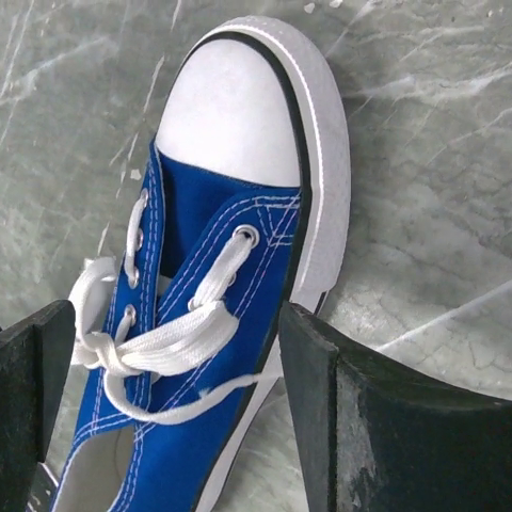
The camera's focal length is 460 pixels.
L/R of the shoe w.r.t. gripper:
right
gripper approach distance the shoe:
3.4 centimetres
